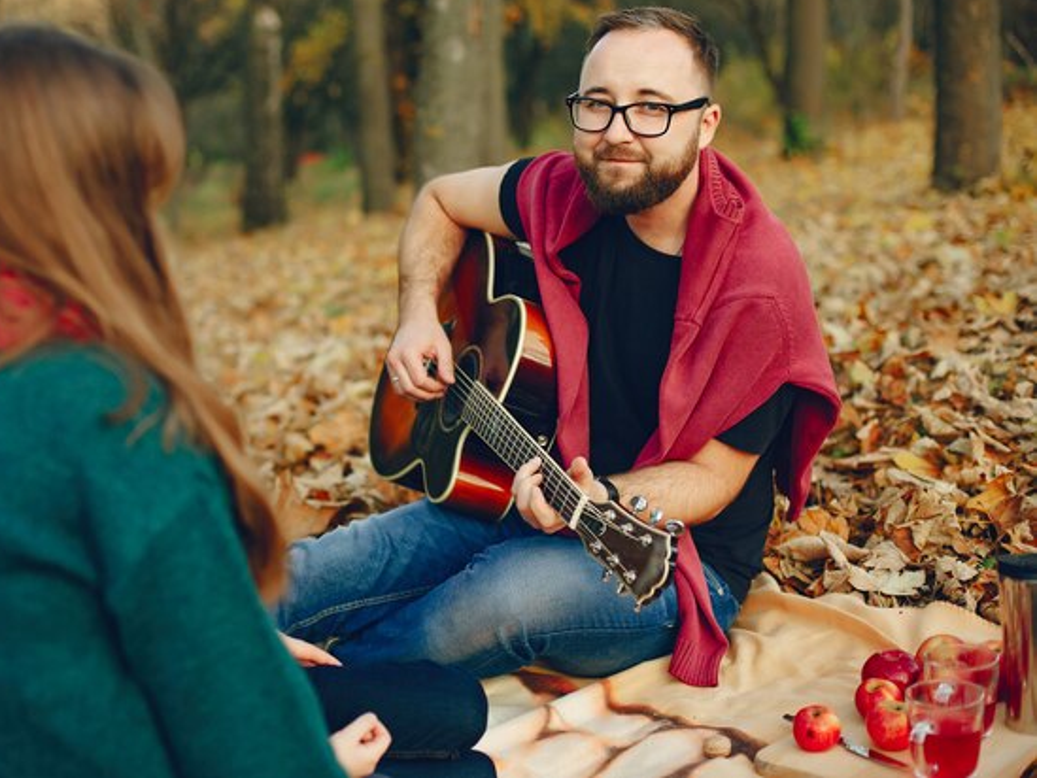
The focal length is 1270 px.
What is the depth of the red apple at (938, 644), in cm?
292.6
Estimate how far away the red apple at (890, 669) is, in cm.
306.0
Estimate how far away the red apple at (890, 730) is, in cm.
285.4
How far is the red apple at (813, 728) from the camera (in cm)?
290.6
